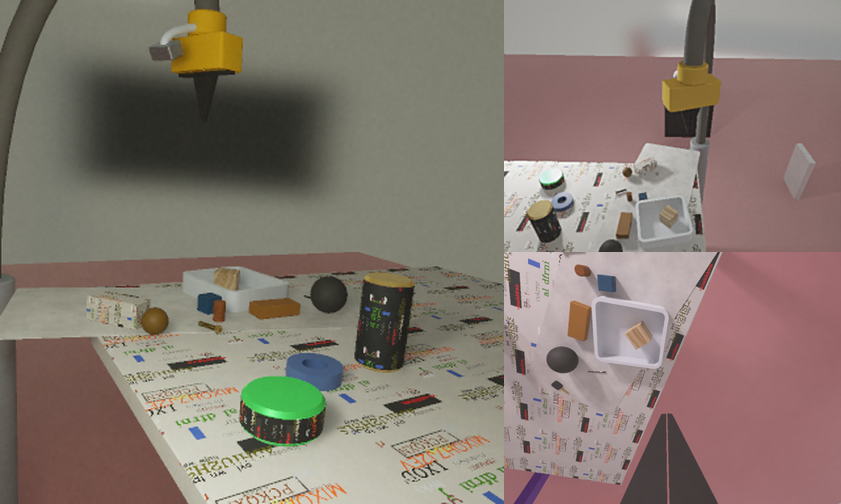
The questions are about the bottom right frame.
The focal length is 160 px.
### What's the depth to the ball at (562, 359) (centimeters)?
38.2cm.

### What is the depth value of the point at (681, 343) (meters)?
0.435m.

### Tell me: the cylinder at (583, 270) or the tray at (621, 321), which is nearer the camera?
The cylinder.

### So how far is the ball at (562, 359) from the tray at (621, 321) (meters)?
0.163m.

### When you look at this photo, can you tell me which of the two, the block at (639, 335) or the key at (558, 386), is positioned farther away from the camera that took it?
The key.

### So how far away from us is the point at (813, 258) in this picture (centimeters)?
110.9cm.

